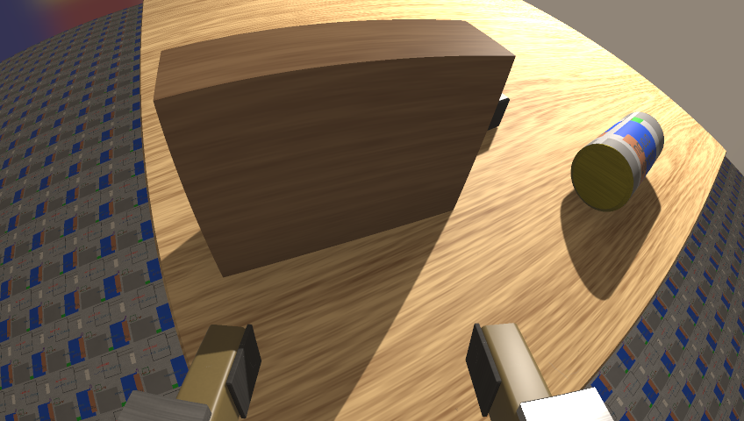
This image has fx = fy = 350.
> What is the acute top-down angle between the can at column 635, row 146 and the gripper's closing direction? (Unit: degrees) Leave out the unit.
35
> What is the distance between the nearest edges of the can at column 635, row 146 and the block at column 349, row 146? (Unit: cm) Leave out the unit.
10
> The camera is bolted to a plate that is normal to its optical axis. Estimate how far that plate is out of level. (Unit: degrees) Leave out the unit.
40
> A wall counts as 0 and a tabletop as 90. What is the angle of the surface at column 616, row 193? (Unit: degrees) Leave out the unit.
0
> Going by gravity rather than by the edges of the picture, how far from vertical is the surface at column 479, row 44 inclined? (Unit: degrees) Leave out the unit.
90
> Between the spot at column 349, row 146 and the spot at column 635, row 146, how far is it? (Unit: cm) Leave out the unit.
22
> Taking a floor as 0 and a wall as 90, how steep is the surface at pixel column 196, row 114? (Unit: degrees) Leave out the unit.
90
